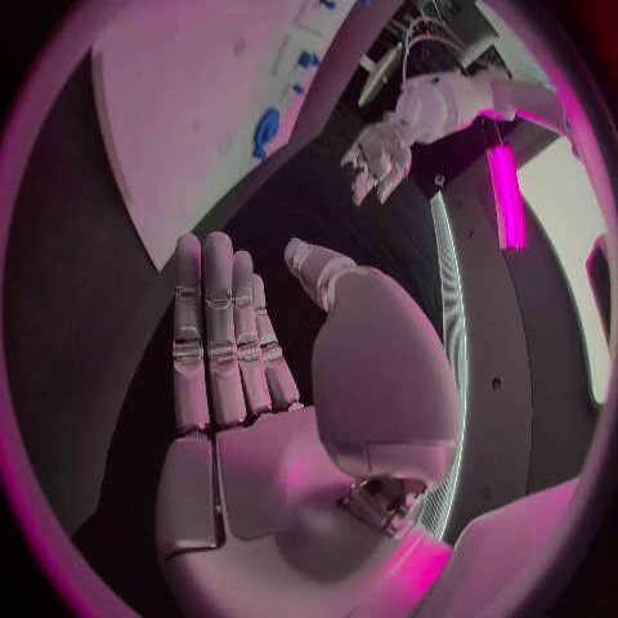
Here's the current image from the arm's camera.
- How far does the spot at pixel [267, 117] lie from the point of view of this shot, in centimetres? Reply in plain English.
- The spot at pixel [267, 117] has a depth from the camera of 17.3 cm.
